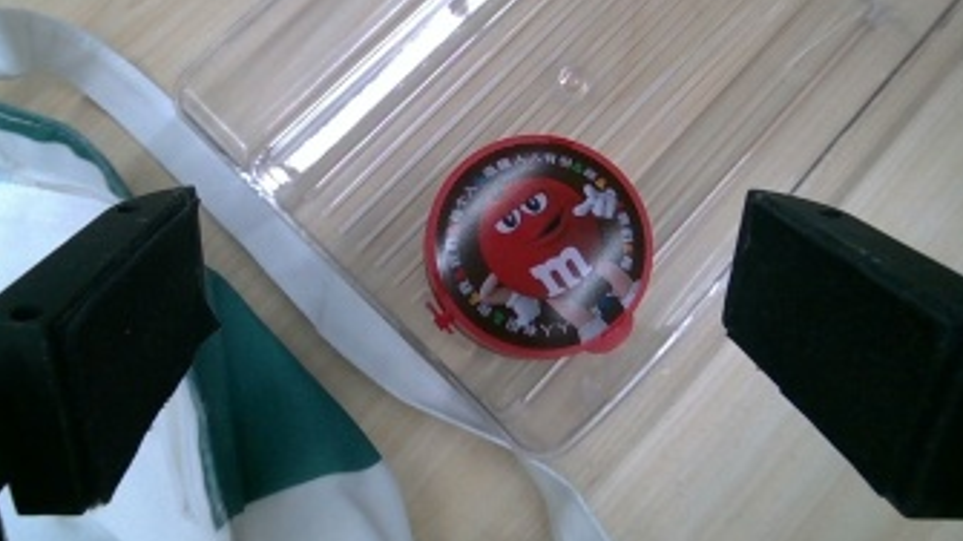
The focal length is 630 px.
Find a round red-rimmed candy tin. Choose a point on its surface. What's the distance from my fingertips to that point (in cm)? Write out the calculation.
Where the fingertips would meet: pixel (478, 230), depth ≈ 11.2 cm
Round red-rimmed candy tin: pixel (538, 225), depth ≈ 17.6 cm
Ahead = object depth - fingertip depth = 17.6 - 11.2 = 6.4 cm
Right of the fingertips ≈ 2.3 cm
Down from the fingertips ≈ 0.0 cm
Total distance = √(ahead² + right² + down²) = √(6.4² + 2.3² + 0.0²) = 6.8 cm
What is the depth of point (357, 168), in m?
0.266
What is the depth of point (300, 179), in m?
0.265
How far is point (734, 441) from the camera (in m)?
0.242
